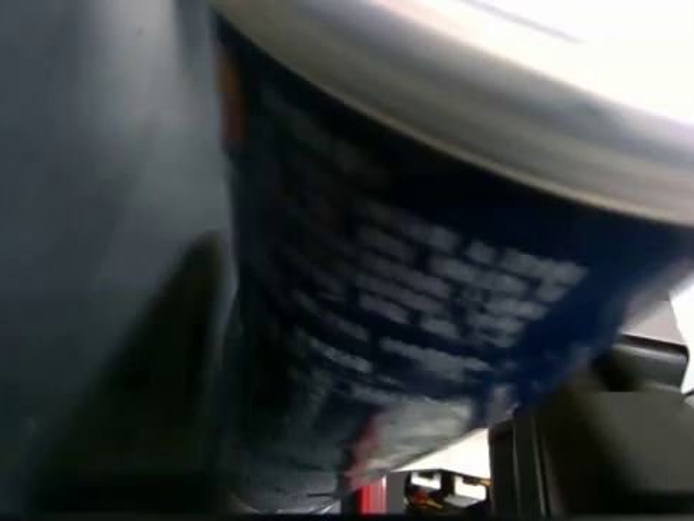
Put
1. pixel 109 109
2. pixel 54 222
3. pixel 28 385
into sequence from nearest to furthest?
pixel 28 385 < pixel 54 222 < pixel 109 109

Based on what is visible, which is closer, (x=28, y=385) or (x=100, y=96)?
(x=28, y=385)

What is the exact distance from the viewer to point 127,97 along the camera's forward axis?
12.80 inches

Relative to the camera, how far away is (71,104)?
0.309 meters

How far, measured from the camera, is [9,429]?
0.191 meters

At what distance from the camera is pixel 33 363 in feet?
0.685

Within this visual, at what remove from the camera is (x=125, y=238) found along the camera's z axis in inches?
10.14

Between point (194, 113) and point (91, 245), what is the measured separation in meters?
0.127

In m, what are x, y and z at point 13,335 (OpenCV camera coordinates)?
(-0.158, 0.035, 0.214)

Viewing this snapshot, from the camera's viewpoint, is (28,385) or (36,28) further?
(36,28)

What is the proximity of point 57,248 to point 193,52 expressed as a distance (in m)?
0.205

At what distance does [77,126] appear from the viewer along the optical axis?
0.299 m

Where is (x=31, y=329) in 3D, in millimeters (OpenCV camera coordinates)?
(-152, 33, 217)

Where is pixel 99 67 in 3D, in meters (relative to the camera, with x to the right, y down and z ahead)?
(-0.182, -0.142, 0.337)

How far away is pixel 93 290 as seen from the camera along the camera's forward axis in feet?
0.774

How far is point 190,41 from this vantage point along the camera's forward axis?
37.9 cm

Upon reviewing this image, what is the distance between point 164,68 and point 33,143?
0.376 ft

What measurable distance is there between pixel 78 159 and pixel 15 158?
3.6 centimetres

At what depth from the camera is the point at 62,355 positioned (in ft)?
0.701

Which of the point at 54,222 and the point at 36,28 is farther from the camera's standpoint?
the point at 36,28

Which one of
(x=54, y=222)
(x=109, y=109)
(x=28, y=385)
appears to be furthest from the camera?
(x=109, y=109)

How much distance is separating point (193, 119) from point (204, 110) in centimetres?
1.3

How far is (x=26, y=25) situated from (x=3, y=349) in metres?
0.275
